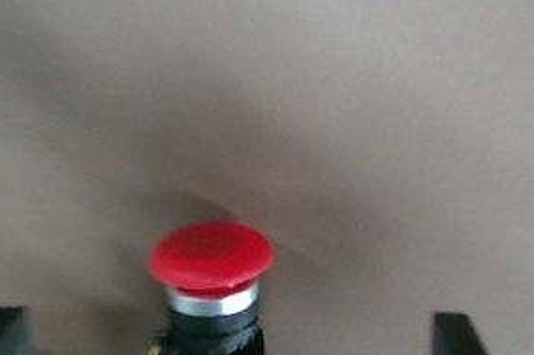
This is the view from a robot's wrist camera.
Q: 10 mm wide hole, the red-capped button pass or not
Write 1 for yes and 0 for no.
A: 0
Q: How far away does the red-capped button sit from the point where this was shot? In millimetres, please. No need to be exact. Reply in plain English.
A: 224 mm from the camera.
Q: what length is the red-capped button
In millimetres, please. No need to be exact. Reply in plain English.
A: It's 38 mm long.
